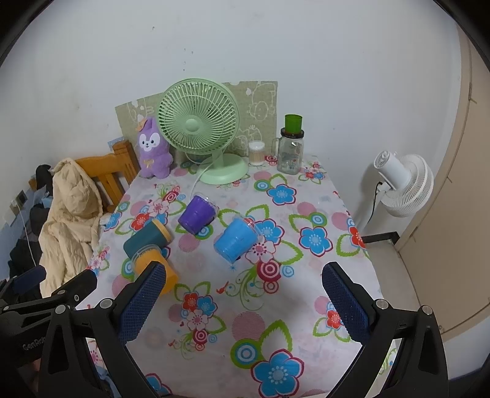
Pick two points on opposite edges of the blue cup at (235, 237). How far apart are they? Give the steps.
Physical span ≈ 6.3 cm
Endpoints: (225, 228), (249, 250)
Span in the image = √((249 - 225)² + (250 - 228)²) = 33 px
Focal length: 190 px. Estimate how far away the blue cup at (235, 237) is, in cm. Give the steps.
Depth = focal length · physical span / span in the image = 190 · 6.3 / 33 = 36.3 cm
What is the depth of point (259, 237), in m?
0.42
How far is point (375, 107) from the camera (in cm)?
52.9
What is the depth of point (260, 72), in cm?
48.5
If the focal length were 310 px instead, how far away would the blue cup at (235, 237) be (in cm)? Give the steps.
Depth = focal length · physical span / span in the image = 310 · 6.3 / 33 = 59.2 cm
